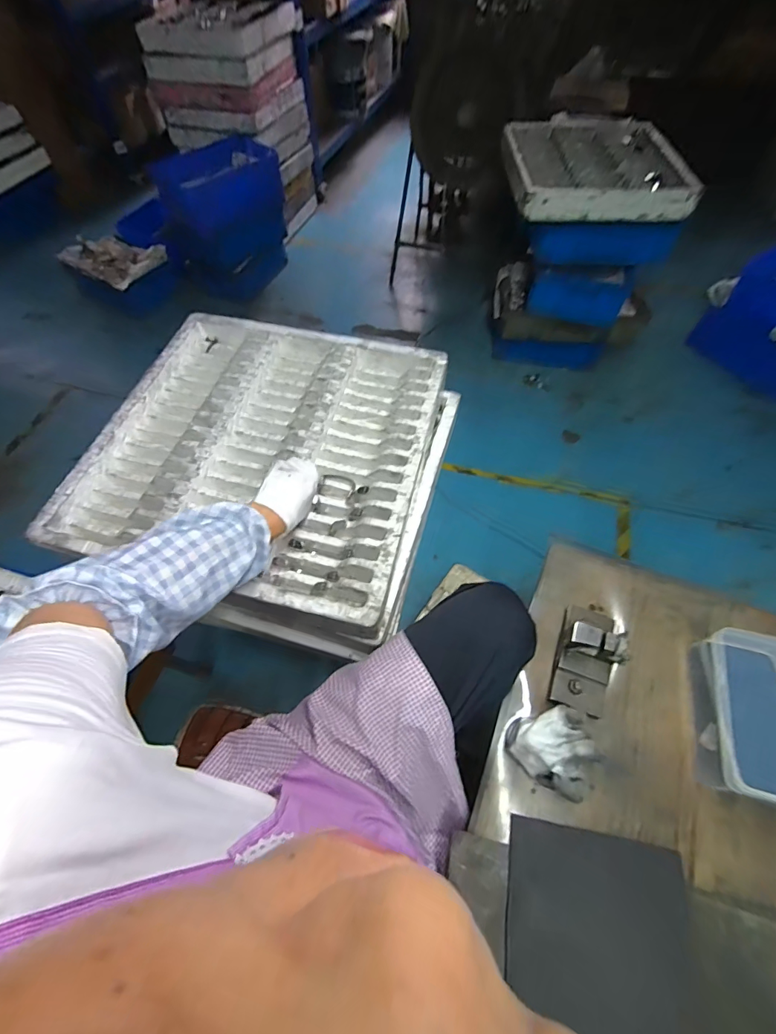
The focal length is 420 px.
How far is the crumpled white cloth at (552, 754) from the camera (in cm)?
48.4
